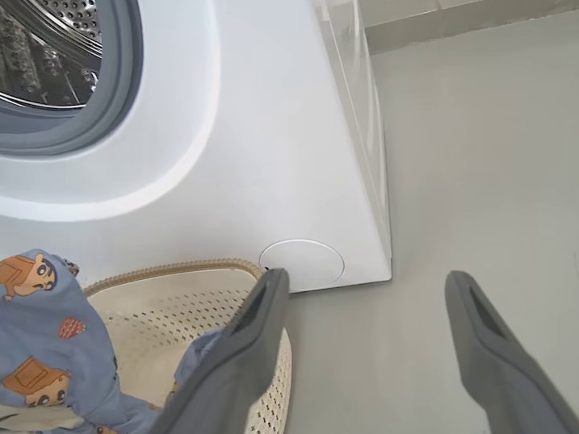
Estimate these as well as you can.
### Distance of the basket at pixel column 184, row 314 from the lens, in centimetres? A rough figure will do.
Somewhere near 56 centimetres.

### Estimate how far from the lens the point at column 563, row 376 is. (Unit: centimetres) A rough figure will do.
It's about 38 centimetres away.

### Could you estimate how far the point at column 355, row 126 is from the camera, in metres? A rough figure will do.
0.37 metres, roughly.

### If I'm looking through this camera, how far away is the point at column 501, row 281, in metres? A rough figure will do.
Close to 0.48 metres.

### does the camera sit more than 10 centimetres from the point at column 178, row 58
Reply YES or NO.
YES

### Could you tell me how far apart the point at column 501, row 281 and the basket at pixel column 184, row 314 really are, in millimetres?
Looks like 414 millimetres.

